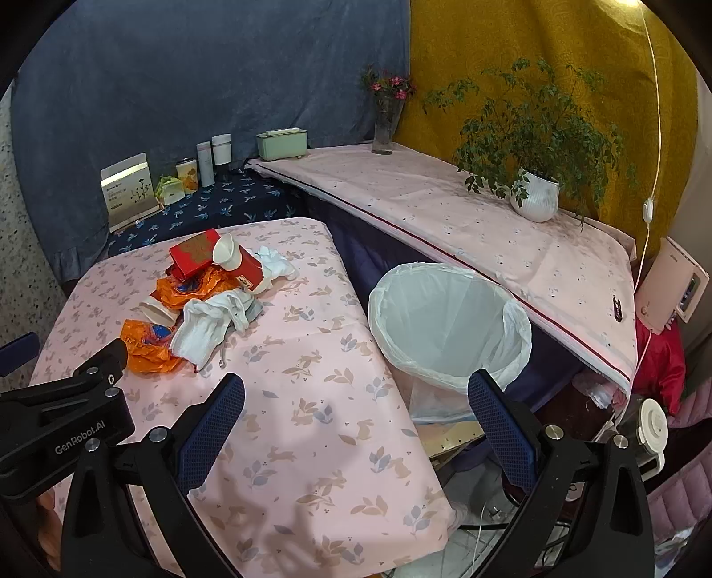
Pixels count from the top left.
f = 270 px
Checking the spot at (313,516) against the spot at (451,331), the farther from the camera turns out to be the spot at (451,331).
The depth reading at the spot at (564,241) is sixty centimetres.
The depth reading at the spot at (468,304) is forty-nine centimetres.
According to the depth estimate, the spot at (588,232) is sixty-eight centimetres from the camera.
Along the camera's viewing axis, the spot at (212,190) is ninety-one centimetres out.
